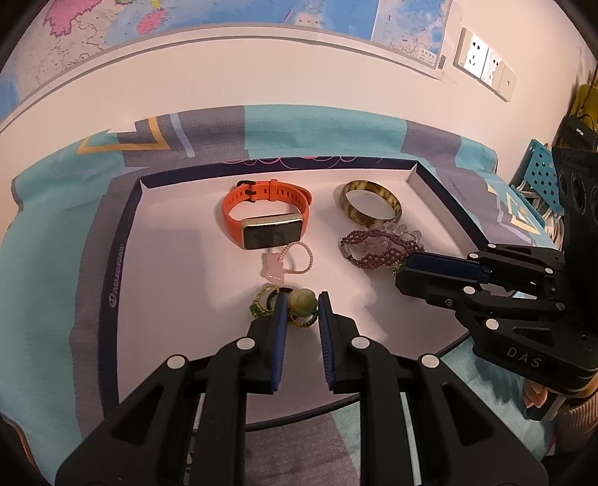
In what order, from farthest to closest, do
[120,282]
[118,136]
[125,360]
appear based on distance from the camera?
[118,136] > [120,282] > [125,360]

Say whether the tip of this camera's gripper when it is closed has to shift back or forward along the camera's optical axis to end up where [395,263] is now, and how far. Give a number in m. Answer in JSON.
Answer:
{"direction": "forward", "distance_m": 0.029}

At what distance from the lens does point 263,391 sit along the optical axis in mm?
65

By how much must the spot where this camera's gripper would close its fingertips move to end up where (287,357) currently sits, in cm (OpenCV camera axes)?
(-0.8, 3.0, -1.3)

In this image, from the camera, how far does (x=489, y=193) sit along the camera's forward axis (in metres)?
0.305

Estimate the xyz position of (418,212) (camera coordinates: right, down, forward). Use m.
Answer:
(0.126, -0.030, 0.222)

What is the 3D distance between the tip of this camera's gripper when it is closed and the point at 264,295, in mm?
23

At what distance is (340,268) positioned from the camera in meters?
0.162

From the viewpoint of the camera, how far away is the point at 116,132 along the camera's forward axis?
7.66 inches

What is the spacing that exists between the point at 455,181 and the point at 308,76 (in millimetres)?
262

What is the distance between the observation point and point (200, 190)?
18.5 cm

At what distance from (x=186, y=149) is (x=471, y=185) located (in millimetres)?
434

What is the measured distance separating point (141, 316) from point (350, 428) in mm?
142

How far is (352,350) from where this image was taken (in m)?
0.075

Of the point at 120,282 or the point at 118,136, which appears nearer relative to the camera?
the point at 120,282

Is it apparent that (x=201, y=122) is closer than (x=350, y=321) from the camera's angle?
No

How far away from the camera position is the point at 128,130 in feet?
0.655

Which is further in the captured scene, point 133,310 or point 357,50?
point 357,50

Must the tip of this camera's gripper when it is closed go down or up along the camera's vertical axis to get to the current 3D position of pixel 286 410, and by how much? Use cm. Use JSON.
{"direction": "down", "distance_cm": 5.5}

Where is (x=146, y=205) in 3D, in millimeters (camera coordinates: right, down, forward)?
(-134, -31, 166)

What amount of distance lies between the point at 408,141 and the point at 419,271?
0.300m

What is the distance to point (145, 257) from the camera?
0.141 metres

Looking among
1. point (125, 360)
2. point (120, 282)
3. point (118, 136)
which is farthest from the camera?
point (118, 136)

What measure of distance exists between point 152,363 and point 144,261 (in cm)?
7.5

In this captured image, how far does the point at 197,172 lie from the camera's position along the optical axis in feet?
0.578

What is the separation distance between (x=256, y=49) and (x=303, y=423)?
0.343 meters

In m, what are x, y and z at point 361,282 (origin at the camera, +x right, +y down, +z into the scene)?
(0.043, 0.029, 0.157)
